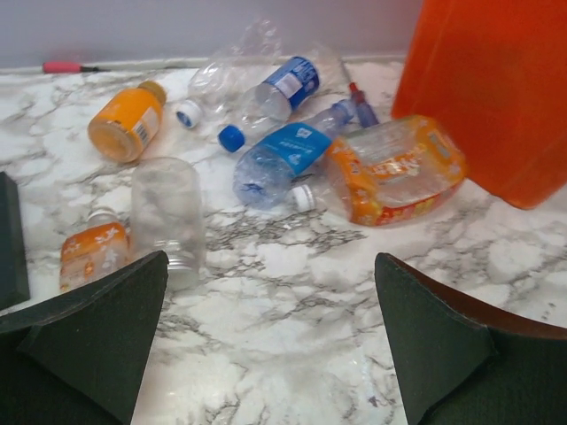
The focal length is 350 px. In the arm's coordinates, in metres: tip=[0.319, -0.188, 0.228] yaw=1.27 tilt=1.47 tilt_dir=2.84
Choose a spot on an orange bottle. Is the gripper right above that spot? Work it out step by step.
Orange bottle: at (122, 128)
Where the gripper would land: (264, 363)
Offset right in the image ≈ -0.171 m
Offset up in the image ≈ 0.236 m
Image right, in the arm's axes = (cos(yaw), sin(yaw)) = (cos(1.27), sin(1.27)) = (0.296, 0.955)
Image up, in the arm's axes = (-sin(yaw), cos(yaw)) = (-0.955, 0.296)
Move = offset right * image right + offset up * image up = -0.171 * (0.296, 0.955) + 0.236 * (-0.955, 0.296) = (-0.276, -0.093) m
Target = tip + move = (0.319, -0.188) + (-0.276, -0.093) = (0.043, -0.281) m
Length of the move = sqrt((-0.276)^2 + (-0.093)^2) = 0.291 m
Lined up (within 0.02 m)? 0.291 >= 0.02, so no
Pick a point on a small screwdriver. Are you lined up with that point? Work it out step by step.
Small screwdriver: at (365, 112)
Where the gripper would land: (264, 363)
Offset right in the image ≈ 0.130 m
Offset up in the image ≈ 0.327 m
Image right, in the arm's axes = (cos(yaw), sin(yaw)) = (cos(1.27), sin(1.27)) = (0.296, 0.955)
Image up, in the arm's axes = (-sin(yaw), cos(yaw)) = (-0.955, 0.296)
Move = offset right * image right + offset up * image up = 0.130 * (0.296, 0.955) + 0.327 * (-0.955, 0.296) = (-0.274, 0.221) m
Target = tip + move = (0.319, -0.188) + (-0.274, 0.221) = (0.045, 0.033) m
Length of the move = sqrt((-0.274)^2 + 0.221^2) = 0.352 m
Lined up (within 0.02 m)? 0.352 >= 0.02, so no
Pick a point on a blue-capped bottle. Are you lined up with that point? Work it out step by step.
Blue-capped bottle: at (267, 170)
Where the gripper would land: (264, 363)
Offset right in the image ≈ -0.005 m
Offset up in the image ≈ 0.198 m
Image right, in the arm's axes = (cos(yaw), sin(yaw)) = (cos(1.27), sin(1.27)) = (0.296, 0.955)
Image up, in the arm's axes = (-sin(yaw), cos(yaw)) = (-0.955, 0.296)
Move = offset right * image right + offset up * image up = -0.005 * (0.296, 0.955) + 0.198 * (-0.955, 0.296) = (-0.191, 0.054) m
Target = tip + move = (0.319, -0.188) + (-0.191, 0.054) = (0.128, -0.134) m
Length of the move = sqrt((-0.191)^2 + 0.054^2) = 0.198 m
Lined up (within 0.02 m)? 0.198 >= 0.02, so no
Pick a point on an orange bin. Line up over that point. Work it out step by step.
Orange bin: at (485, 71)
Where the gripper would land: (264, 363)
Offset right in the image ≈ 0.218 m
Offset up in the image ≈ 0.259 m
Image right, in the arm's axes = (cos(yaw), sin(yaw)) = (cos(1.27), sin(1.27)) = (0.296, 0.955)
Image up, in the arm's axes = (-sin(yaw), cos(yaw)) = (-0.955, 0.296)
Move = offset right * image right + offset up * image up = 0.218 * (0.296, 0.955) + 0.259 * (-0.955, 0.296) = (-0.183, 0.285) m
Target = tip + move = (0.319, -0.188) + (-0.183, 0.285) = (0.136, 0.097) m
Length of the move = sqrt((-0.183)^2 + 0.285^2) = 0.339 m
Lined up before the move (within 0.02 m)? 0.339 >= 0.02, so no
